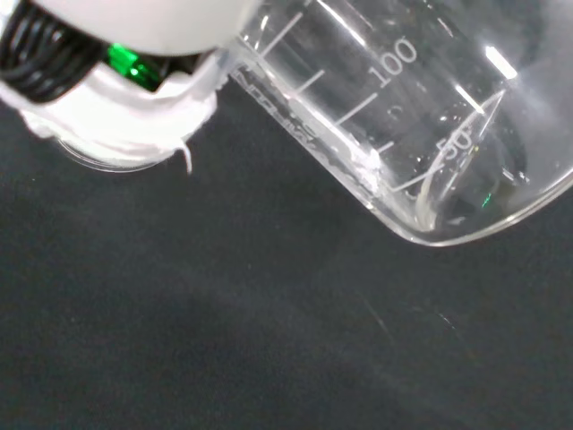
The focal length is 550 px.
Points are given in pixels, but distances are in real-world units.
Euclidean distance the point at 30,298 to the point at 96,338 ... 3 cm.
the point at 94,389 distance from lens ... 20 cm.
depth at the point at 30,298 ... 20 cm.
